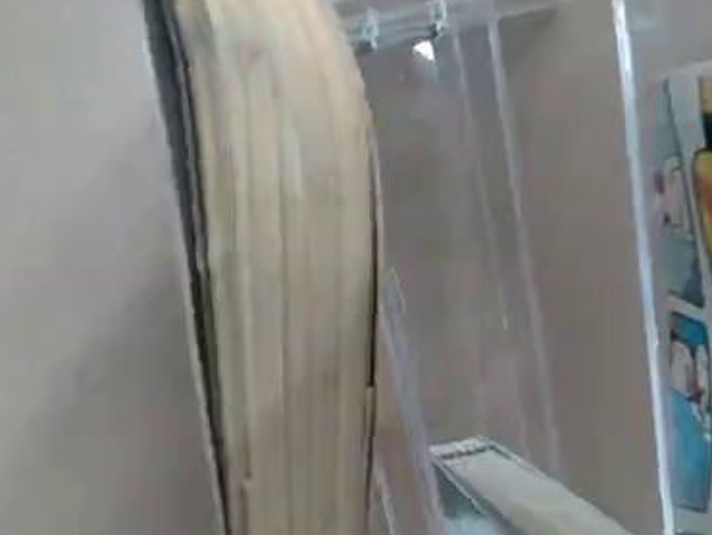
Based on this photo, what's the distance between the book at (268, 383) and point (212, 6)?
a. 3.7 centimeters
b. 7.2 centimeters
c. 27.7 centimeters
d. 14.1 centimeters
a
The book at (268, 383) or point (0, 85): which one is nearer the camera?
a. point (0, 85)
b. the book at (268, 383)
b
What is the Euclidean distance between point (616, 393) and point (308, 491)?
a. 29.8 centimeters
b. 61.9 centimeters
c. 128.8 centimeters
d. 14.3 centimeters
a
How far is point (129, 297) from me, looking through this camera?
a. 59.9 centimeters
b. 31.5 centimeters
b
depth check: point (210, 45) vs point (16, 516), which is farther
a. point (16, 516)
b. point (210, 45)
a
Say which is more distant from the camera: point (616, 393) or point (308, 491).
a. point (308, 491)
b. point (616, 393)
b
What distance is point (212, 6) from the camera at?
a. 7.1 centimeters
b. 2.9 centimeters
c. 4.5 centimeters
a
